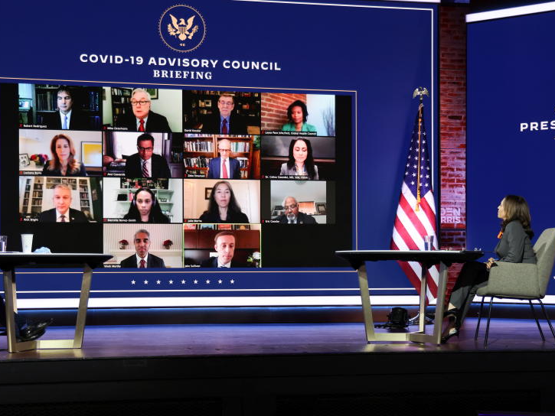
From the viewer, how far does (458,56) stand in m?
8.34

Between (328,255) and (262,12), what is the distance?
8.77 feet

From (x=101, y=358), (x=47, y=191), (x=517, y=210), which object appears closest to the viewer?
(x=101, y=358)

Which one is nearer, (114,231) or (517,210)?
(517,210)

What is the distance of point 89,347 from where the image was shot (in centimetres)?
497

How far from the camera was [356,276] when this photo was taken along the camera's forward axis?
309 inches

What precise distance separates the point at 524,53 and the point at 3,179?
18.4ft

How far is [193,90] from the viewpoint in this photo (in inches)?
296

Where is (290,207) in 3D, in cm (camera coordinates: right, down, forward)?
(13, 0, 763)

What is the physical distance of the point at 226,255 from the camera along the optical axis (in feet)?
24.6

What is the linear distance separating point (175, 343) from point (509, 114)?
189 inches

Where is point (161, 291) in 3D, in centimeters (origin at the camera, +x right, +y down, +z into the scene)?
(-117, 85, 737)

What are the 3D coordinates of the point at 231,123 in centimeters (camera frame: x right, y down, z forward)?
(-48, -88, 755)

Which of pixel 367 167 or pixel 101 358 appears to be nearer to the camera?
pixel 101 358

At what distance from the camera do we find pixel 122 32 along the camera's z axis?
24.3ft

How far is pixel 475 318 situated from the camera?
8197mm

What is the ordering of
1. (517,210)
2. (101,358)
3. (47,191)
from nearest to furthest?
(101,358) < (517,210) < (47,191)

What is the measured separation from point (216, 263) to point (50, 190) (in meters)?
1.80

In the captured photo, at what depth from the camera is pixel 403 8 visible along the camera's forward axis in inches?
318

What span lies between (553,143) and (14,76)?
18.4 feet

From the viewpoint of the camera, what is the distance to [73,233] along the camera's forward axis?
713 cm

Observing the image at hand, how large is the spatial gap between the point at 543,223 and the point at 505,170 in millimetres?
690
